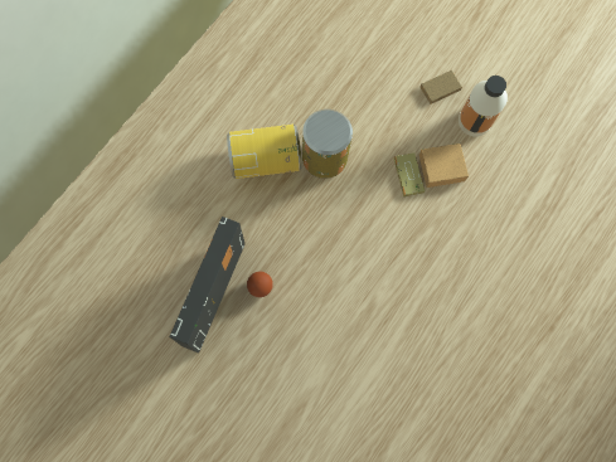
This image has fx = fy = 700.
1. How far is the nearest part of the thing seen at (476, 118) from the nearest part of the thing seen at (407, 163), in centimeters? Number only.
9
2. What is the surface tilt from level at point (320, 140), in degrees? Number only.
0
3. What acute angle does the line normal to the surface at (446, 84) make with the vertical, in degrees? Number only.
1
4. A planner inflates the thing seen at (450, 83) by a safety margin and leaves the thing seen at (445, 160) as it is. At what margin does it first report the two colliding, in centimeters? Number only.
8
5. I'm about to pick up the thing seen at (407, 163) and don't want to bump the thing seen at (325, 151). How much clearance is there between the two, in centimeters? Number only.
8
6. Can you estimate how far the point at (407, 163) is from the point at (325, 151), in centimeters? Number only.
17
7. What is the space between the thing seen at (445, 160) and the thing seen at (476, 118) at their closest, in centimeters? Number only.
3
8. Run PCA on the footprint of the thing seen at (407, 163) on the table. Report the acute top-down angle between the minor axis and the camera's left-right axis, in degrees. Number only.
16
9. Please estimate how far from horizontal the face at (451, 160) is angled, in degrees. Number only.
0
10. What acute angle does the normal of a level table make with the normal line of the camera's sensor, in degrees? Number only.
16
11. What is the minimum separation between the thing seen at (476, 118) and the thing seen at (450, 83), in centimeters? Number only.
3
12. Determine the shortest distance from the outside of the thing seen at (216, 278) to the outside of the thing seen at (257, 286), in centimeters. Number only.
3
